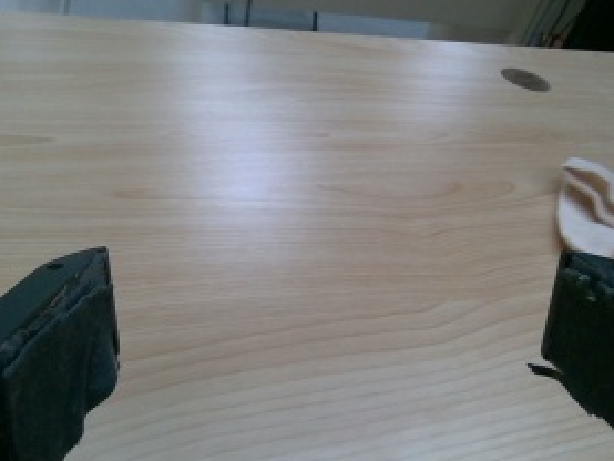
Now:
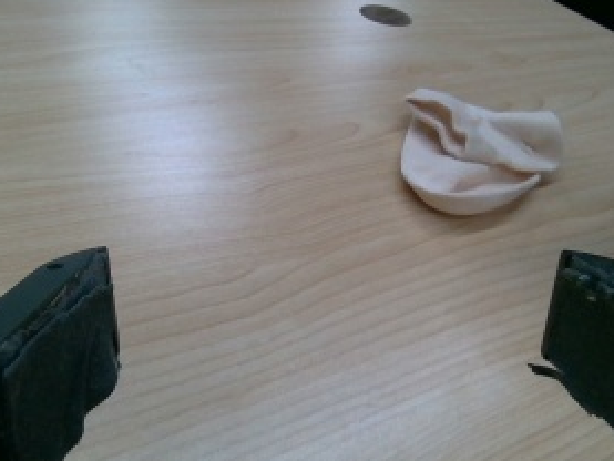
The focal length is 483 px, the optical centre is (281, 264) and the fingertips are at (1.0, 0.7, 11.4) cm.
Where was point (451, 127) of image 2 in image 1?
[607, 198]
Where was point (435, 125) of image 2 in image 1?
[590, 194]
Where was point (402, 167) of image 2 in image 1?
[560, 229]
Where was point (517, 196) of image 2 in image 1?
out of view
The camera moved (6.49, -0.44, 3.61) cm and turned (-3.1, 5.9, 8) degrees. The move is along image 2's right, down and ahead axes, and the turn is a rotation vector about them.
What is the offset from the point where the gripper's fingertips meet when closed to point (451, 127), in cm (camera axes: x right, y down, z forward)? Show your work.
Match in image 1: (607, 198)
Lens distortion: small
Corrected for the turn = (607, 198) rotated by (3.1, -5.9, -8) degrees = (529, 137)
Shift in x = 529 - 451 = 78 px
Pixels from centre = 529 - 281 = 248 px
Depth = (focal length * move right - pixels from centre * move ahead) / shift = (483 * 6.49 - 248 * 3.61) / 78 = (3134.67 - 895.28) / 78 = 2239.39 / 78 = 28.7 cm
Right of the camera = (x - centre x) * depth / focal length = (451 - 281) * 28.7 / 483 = 10.1 cm
Down from the camera = (y - centre y) * depth / focal length = (127 - 264) * 28.7 / 483 = -8.1 cm
Offset = (right, down, depth) - fingertips = (10.1, -8.1, 28.7) - (1.0, 0.7, 11.4) = (9.1, -8.8, 17.3) cm
Between the fingers? no
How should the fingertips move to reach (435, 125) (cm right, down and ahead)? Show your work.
Match in image 1: (590, 194)
Lens distortion: small
Corrected for the turn = (590, 194) rotated by (3.1, -5.9, -8) degrees = (514, 135)
Shift in x = 514 - 435 = 79 px
Pixels from centre = 514 - 281 = 233 px
Depth = (focal length * move right - pixels from centre * move ahead) / shift = (483 * 6.49 - 233 * 3.61) / 79 = (3134.67 - 841.13) / 79 = 2293.54 / 79 = 29.0 cm
Right of the camera = (x - centre x) * depth / focal length = (435 - 281) * 29.0 / 483 = 9.2 cm
Down from the camera = (y - centre y) * depth / focal length = (125 - 264) * 29.0 / 483 = -8.3 cm
Offset = (right, down, depth) - fingertips = (9.2, -8.3, 29.0) - (1.0, 0.7, 11.4) = (8.2, -9.0, 17.6) cm
Between the fingers? no
